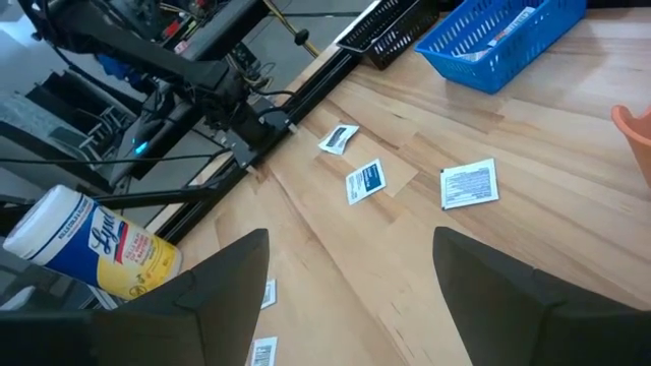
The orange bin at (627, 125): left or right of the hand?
Right

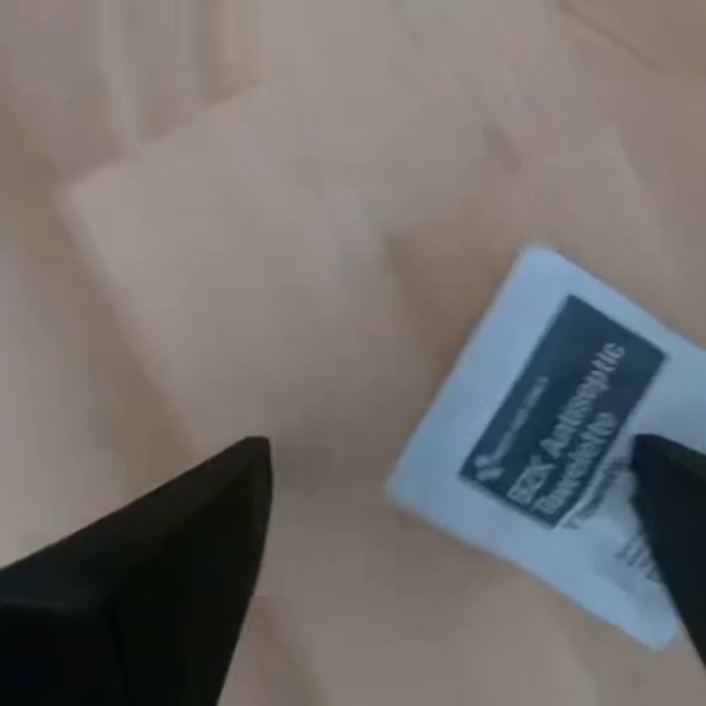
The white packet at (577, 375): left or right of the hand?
Right

